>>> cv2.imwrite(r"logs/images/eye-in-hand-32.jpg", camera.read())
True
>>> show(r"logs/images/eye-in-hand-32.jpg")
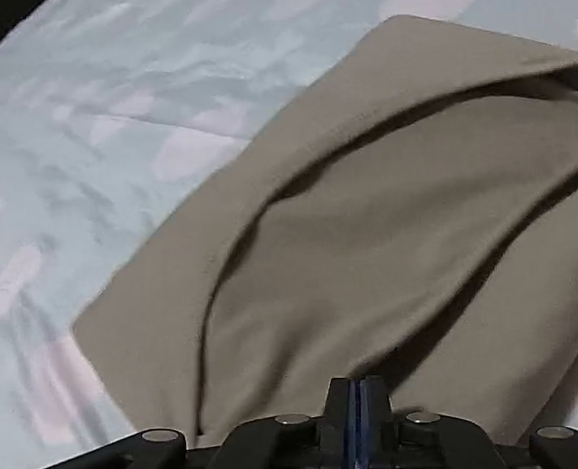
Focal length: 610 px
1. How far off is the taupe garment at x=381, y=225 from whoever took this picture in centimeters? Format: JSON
{"estimate_cm": 22.6}
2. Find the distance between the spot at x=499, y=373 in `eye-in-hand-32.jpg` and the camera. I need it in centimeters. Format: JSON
{"estimate_cm": 16.7}
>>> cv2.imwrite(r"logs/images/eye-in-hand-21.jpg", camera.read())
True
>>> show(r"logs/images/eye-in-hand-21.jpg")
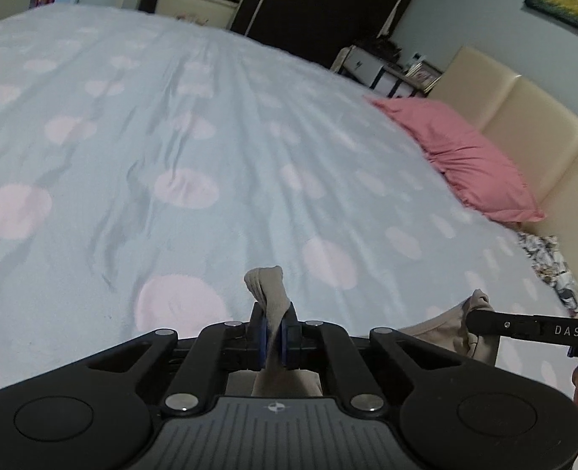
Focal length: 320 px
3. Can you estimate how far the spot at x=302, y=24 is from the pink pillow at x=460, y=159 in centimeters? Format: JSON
{"estimate_cm": 148.2}
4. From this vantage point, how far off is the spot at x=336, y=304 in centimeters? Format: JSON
{"estimate_cm": 30.8}
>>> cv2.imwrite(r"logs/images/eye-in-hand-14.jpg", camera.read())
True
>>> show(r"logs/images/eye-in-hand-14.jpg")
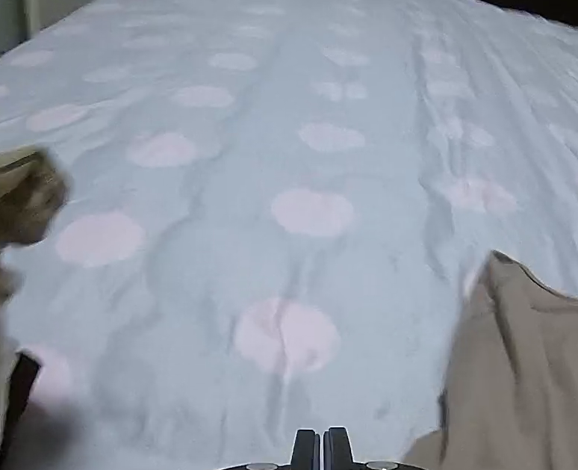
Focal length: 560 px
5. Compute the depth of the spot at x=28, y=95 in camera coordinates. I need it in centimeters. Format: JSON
{"estimate_cm": 68.6}
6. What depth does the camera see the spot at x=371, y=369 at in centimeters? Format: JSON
{"estimate_cm": 36.0}
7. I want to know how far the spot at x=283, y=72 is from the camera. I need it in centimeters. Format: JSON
{"estimate_cm": 77.0}
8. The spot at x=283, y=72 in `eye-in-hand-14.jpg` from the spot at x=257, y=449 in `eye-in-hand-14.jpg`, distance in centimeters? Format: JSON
{"estimate_cm": 58.3}
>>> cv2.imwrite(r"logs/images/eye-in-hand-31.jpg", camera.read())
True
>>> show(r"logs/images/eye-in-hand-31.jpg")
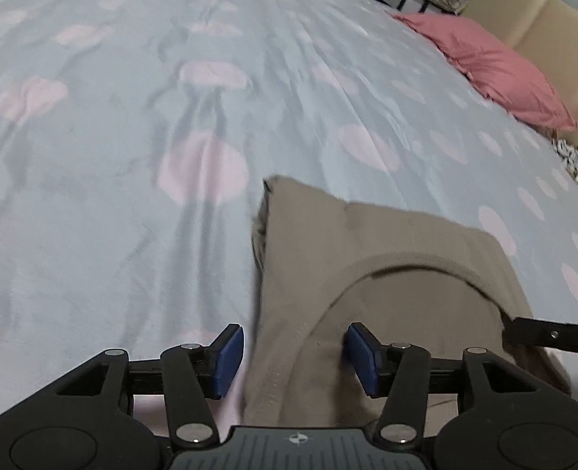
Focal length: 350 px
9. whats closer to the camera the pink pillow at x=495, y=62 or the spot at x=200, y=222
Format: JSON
{"estimate": "spot at x=200, y=222"}
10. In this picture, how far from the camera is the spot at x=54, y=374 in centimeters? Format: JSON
{"estimate_cm": 12.7}
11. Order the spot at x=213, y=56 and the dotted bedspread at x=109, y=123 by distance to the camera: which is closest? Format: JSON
{"estimate": "dotted bedspread at x=109, y=123"}
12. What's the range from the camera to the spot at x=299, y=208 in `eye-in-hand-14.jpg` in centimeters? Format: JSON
{"estimate_cm": 49.8}
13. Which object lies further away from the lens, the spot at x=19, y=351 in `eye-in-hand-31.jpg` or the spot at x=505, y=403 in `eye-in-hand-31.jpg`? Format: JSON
{"estimate": "spot at x=19, y=351 in `eye-in-hand-31.jpg`"}
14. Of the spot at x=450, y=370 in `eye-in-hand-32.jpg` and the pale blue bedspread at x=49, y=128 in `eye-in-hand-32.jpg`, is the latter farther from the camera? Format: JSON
{"estimate": true}
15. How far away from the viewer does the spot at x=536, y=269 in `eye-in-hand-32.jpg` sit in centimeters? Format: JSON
{"estimate_cm": 18.5}
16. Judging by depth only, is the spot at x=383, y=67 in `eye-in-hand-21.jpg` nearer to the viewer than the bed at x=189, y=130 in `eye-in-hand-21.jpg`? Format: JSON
{"estimate": false}
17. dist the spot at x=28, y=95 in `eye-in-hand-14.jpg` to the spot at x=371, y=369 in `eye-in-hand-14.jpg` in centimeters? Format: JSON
{"estimate_cm": 59.3}
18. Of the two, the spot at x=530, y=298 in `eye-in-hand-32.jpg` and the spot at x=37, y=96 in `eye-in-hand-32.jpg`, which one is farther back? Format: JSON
{"estimate": "spot at x=37, y=96 in `eye-in-hand-32.jpg`"}
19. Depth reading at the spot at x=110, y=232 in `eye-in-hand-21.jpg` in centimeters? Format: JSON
{"estimate_cm": 24.3}
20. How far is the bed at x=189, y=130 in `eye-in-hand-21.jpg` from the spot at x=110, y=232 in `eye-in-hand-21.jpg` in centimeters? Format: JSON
{"estimate_cm": 22.4}
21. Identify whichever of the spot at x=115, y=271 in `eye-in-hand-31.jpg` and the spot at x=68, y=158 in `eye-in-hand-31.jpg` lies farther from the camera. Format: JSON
{"estimate": "spot at x=68, y=158 in `eye-in-hand-31.jpg`"}
